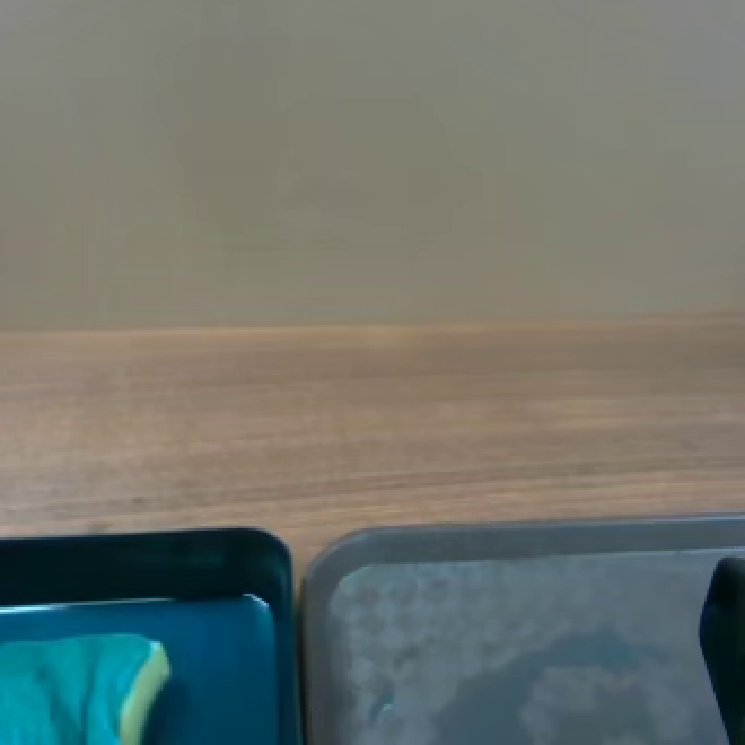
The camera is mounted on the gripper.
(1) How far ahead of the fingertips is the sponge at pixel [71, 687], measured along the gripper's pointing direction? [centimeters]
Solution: 13
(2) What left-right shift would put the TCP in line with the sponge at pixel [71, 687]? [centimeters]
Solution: left by 11
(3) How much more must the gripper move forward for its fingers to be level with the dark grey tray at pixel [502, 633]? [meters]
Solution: 0.18
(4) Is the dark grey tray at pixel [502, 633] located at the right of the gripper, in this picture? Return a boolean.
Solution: True
